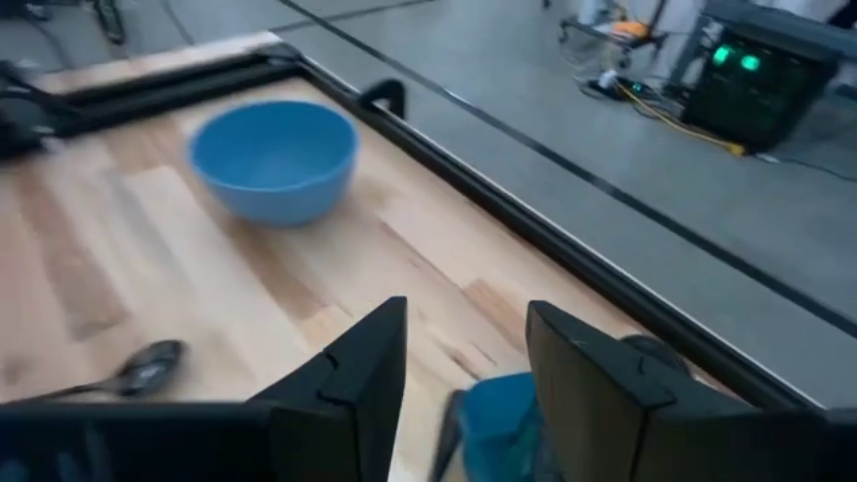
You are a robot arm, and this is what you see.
Input: The blue bin @ (x=275, y=149): how wide, in inches?
Output: About 5.5 inches, judging by the image.
Input: How far is the blue bin @ (x=275, y=149) from me, looking through this camera, in inches?
Output: It's 18.2 inches away.
